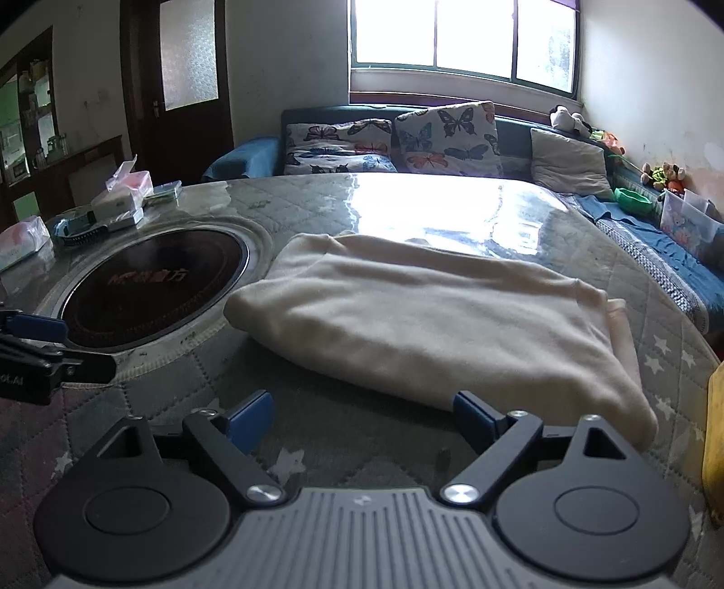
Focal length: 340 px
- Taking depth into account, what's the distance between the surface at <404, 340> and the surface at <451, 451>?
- Somewhere around 6.2 cm.
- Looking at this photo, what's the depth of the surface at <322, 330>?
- 18.0 cm.
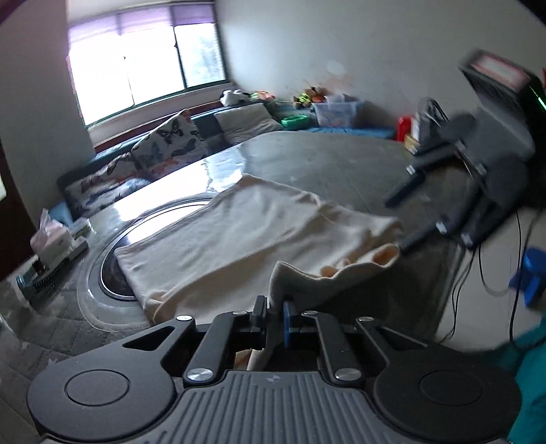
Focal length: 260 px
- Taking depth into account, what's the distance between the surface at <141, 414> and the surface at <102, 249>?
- Somewhere around 43.9 cm.
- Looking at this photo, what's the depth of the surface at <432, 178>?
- 38.9 cm.
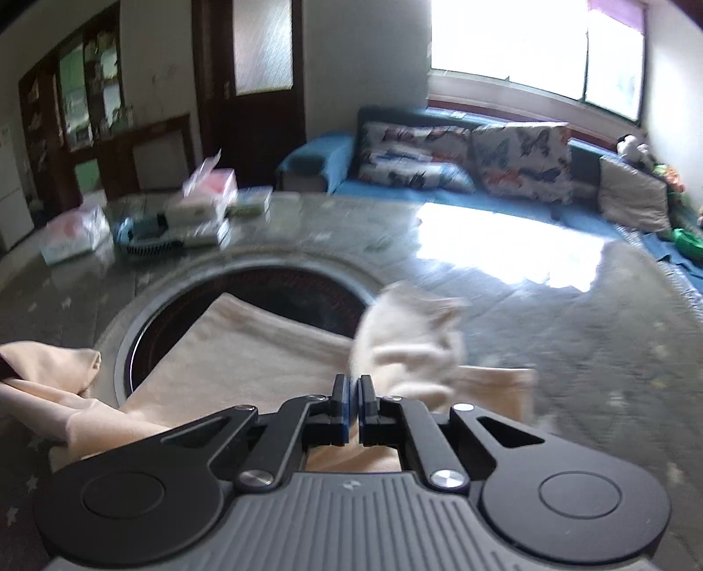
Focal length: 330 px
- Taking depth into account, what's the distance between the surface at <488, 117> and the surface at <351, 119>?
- Somewhere around 90.9 cm.
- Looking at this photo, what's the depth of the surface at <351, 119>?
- 181.2 cm.
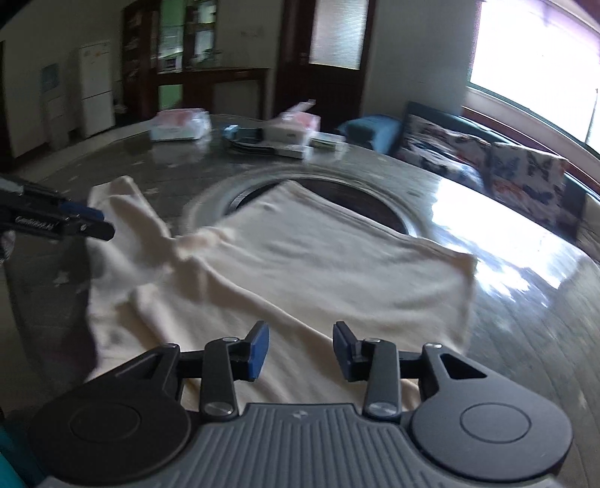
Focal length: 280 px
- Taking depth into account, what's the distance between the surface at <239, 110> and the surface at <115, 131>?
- Somewhere around 204.9 cm.
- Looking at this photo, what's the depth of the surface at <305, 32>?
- 196.3 cm.
